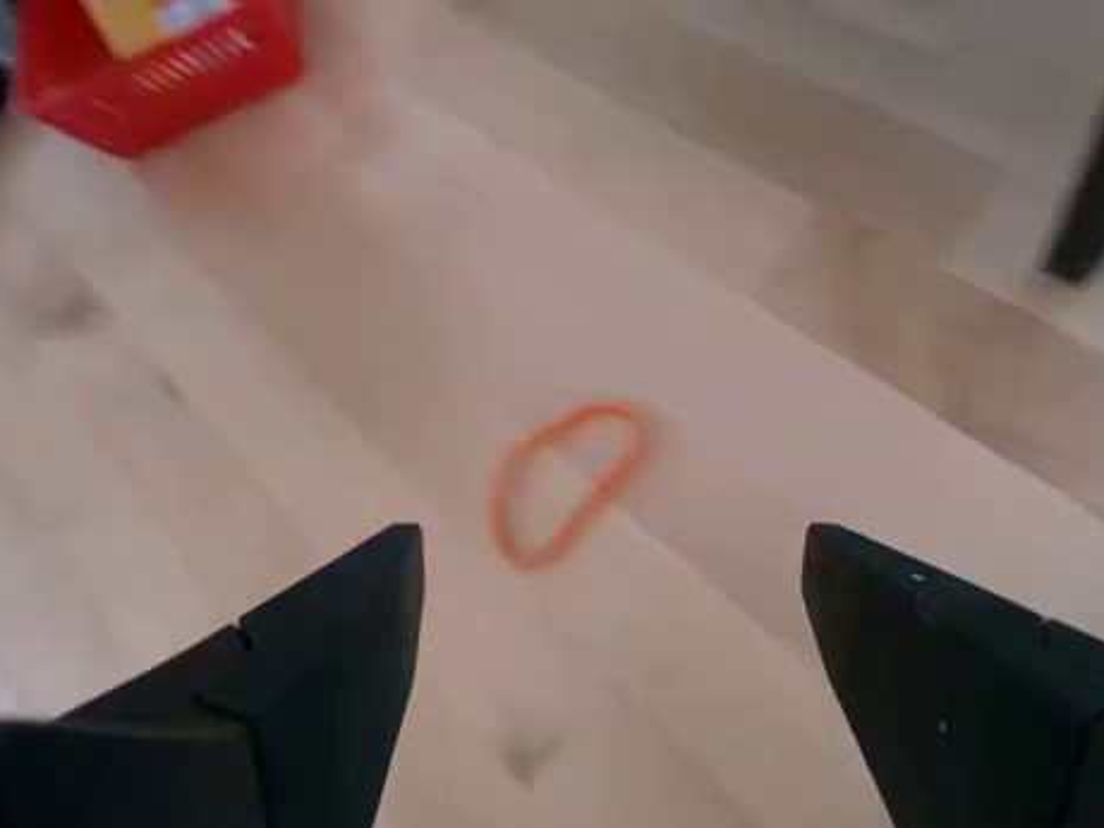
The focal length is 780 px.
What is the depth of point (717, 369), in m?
0.295
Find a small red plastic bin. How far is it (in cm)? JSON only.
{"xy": [130, 104], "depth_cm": 41.3}
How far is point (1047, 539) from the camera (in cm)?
24.2
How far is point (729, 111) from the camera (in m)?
0.333
